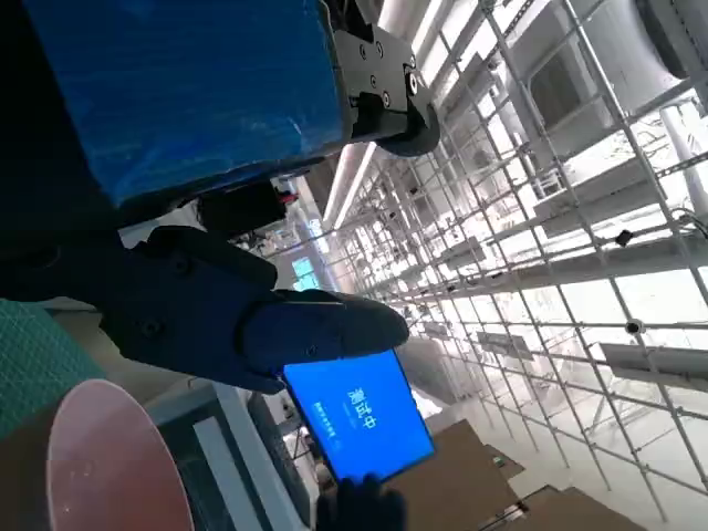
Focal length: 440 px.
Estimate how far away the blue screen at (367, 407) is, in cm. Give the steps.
True size ≈ 30.1 cm
Edges: (311, 433), (411, 388)
Size in pixels = √((411 − 311)² + (433 − 388)²) = 110 px
Depth = focal length × true size / size in pixels = 440 × 30.1 / 110 = 120.4 cm
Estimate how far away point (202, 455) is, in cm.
109.6
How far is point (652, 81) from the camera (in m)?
2.385
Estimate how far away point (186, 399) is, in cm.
111.7
